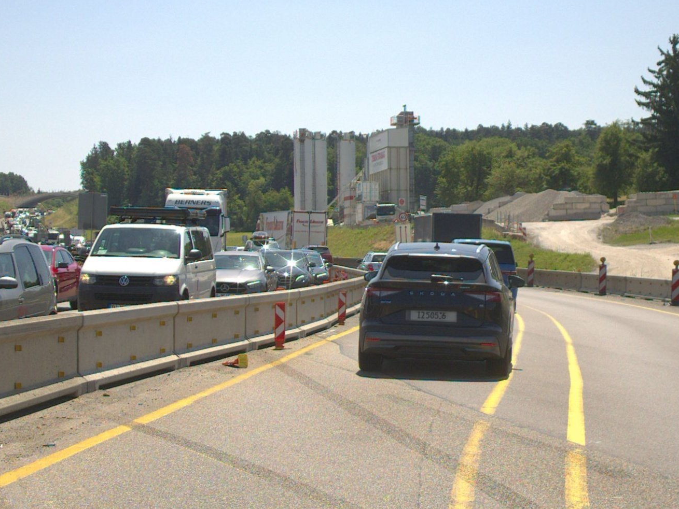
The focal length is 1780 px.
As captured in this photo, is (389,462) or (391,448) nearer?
(389,462)

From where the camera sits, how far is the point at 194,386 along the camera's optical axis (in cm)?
1887

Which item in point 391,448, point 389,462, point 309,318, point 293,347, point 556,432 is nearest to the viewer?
point 389,462

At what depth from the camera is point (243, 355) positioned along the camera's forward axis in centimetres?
2414

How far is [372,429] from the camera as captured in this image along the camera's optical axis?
48.1 feet

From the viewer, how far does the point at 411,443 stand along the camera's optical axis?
13.6 meters

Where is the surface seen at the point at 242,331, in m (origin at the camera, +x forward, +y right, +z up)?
(24.49, -1.33, -1.06)

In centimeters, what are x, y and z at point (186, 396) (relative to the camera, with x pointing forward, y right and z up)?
(1745, -150, -139)

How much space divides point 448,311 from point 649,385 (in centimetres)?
260

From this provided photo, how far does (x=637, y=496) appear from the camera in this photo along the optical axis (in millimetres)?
10944

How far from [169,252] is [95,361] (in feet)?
46.0

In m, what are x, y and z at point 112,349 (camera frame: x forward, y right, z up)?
(18.37, -2.34, -0.98)

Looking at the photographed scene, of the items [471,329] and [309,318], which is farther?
[309,318]

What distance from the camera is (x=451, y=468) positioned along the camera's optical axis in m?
12.2

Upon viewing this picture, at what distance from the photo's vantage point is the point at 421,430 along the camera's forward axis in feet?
48.6

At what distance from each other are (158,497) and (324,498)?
38.9 inches

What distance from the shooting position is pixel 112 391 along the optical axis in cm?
1792

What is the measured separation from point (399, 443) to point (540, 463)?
1457mm

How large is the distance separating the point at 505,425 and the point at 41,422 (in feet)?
12.9

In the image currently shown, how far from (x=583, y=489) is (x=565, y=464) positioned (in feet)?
4.25

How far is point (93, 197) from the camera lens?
3050 inches

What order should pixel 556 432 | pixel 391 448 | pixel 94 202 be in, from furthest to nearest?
pixel 94 202
pixel 556 432
pixel 391 448

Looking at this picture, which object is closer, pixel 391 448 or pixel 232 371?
pixel 391 448
